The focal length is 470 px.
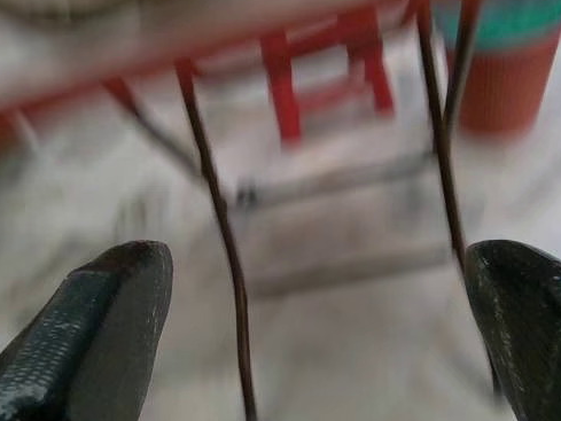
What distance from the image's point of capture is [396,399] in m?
0.77

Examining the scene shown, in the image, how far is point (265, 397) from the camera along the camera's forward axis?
822mm

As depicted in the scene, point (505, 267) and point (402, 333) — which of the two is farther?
point (402, 333)

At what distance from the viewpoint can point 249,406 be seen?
0.80 m

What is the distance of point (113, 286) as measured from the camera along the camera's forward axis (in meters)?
0.07

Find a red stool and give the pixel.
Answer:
(318,72)

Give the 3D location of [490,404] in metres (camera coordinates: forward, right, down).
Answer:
(0.734, 0.340, 0.314)

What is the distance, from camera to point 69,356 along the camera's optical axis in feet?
0.19

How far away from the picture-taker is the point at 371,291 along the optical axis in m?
0.90

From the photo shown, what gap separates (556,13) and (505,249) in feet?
3.23

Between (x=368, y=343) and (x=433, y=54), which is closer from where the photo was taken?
(x=433, y=54)

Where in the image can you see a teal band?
(514, 17)

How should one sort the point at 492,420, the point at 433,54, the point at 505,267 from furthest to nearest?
the point at 492,420, the point at 433,54, the point at 505,267

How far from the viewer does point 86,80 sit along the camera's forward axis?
0.17m

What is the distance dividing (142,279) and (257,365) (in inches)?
32.81

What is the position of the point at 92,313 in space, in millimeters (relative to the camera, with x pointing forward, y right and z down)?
(65, -26, 15)

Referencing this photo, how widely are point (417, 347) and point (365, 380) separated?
109mm

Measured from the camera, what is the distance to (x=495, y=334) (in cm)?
8.8
